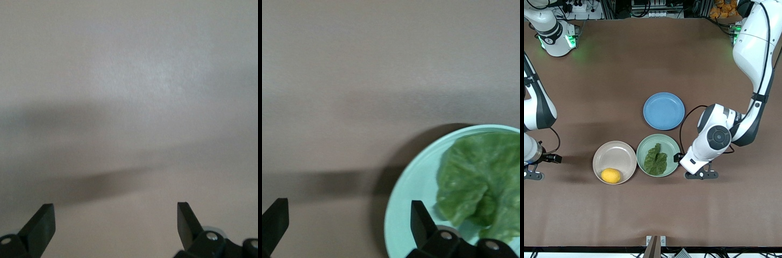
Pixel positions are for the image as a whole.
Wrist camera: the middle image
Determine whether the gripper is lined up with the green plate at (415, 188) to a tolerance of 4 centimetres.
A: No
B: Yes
A: No
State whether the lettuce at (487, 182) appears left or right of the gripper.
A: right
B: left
A: right
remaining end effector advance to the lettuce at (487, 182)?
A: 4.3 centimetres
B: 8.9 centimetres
A: 4.3 centimetres
